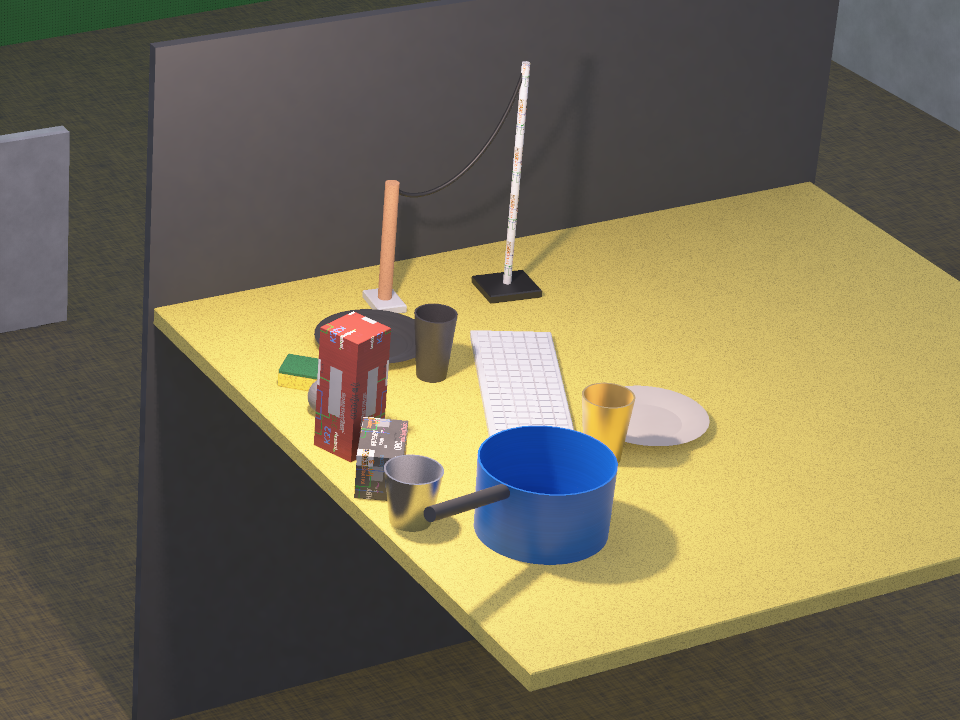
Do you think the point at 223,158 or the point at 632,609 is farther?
the point at 223,158

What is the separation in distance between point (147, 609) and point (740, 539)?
122.4cm

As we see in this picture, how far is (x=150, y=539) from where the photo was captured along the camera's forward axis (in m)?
5.249

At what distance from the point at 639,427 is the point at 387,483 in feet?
1.672

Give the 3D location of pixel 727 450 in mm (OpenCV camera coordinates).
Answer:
(374, 137, 4769)

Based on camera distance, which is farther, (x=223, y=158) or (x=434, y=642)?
(x=434, y=642)

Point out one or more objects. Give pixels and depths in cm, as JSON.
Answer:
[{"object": "cup", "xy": [433, 340], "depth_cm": 484.8}]

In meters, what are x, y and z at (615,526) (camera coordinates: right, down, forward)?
(0.195, 0.240, 4.545)

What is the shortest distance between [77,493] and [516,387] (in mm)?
1507

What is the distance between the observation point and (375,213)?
204.42 inches

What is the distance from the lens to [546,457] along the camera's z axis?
4.577 m

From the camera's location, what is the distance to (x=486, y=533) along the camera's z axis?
175.65 inches

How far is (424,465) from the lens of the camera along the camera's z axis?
451.3 centimetres

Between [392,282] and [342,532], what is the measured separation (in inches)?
22.57

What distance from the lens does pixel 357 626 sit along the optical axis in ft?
18.301

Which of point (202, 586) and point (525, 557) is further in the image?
point (202, 586)

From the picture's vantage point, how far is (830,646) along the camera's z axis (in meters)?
5.810

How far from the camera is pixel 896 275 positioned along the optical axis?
535.4 cm
